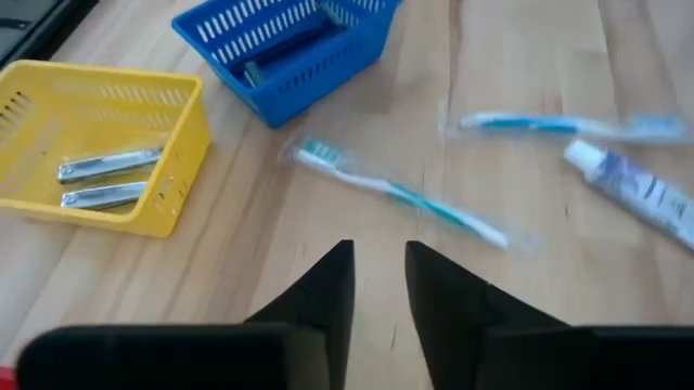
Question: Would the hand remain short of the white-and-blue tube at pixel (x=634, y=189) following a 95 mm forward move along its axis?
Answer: Yes

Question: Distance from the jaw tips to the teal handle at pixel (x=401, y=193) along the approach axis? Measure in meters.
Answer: 0.137 m

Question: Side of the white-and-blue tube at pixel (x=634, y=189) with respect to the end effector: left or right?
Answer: Right

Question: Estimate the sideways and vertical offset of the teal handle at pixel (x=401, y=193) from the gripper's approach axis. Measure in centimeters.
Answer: 2.6 cm to the right, 2.6 cm down

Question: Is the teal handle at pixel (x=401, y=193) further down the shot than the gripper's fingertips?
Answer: No

